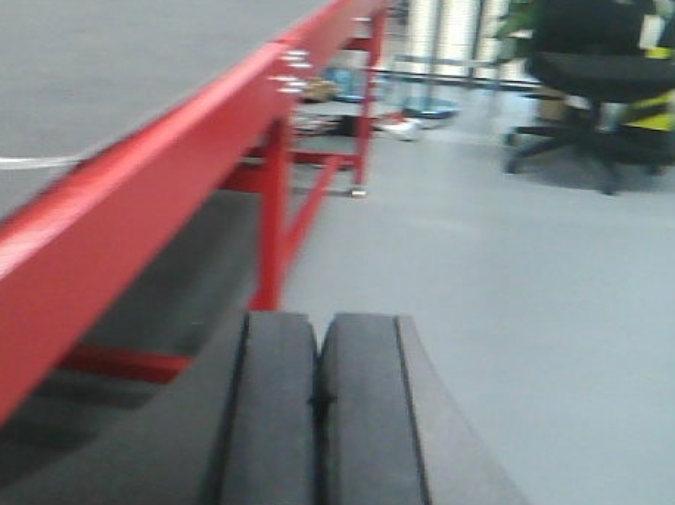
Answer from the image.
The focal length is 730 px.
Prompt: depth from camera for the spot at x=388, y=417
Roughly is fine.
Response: Close to 10 centimetres.

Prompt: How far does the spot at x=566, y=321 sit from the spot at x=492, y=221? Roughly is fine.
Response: Approximately 68 centimetres.

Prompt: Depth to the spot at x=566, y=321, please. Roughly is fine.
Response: Depth: 199 centimetres.

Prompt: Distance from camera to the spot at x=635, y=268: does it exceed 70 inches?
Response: Yep.

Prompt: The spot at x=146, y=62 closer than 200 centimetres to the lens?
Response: Yep.

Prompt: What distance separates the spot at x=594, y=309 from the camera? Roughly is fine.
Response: I'd estimate 205 centimetres.

